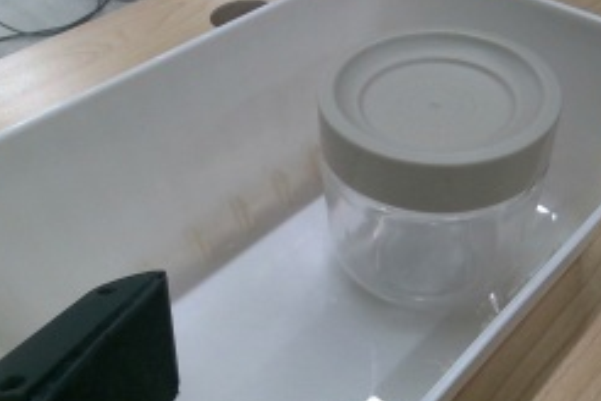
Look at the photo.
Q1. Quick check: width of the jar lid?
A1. 7.1 centimetres

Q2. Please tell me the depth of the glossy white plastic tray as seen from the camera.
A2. 20.8 centimetres

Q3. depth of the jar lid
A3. 17.7 centimetres

